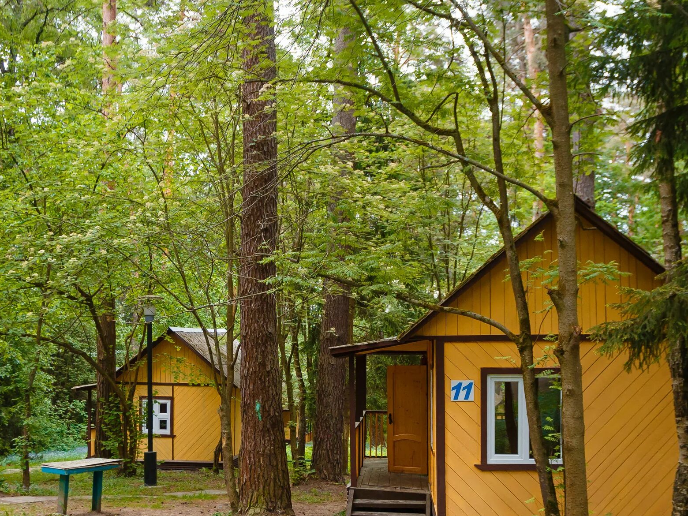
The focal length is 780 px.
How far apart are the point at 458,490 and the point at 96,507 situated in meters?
5.72

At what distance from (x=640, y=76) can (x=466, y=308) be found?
4100 millimetres

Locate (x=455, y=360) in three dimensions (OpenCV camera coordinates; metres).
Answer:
(1.53, 1.42, 10.67)

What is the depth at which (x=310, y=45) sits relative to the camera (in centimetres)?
823

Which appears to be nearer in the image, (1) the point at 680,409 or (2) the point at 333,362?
(1) the point at 680,409

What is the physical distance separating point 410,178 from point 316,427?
639 cm

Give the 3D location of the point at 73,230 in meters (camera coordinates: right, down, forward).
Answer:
(-4.98, -0.48, 14.45)

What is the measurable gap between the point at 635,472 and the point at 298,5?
23.9ft

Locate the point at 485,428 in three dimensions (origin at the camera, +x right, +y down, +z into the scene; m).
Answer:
(1.92, 2.32, 10.49)

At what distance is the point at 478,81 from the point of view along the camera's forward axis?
9.89m

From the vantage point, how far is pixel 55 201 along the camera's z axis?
1469 cm

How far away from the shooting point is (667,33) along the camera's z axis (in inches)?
271

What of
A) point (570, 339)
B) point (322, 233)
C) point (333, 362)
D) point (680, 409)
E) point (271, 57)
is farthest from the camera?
point (333, 362)

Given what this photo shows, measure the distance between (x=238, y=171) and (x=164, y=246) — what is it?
276 centimetres

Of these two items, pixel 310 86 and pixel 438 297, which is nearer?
pixel 310 86

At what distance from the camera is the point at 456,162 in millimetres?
7421

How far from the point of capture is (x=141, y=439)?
75.8 ft

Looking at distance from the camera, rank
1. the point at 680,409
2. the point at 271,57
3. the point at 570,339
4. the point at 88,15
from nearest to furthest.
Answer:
1. the point at 570,339
2. the point at 680,409
3. the point at 271,57
4. the point at 88,15

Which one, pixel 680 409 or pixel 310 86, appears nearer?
pixel 680 409

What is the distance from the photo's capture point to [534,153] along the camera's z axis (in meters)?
13.3

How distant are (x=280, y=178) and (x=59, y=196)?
827cm

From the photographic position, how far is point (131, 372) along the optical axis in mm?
23043

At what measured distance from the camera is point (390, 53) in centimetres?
1109
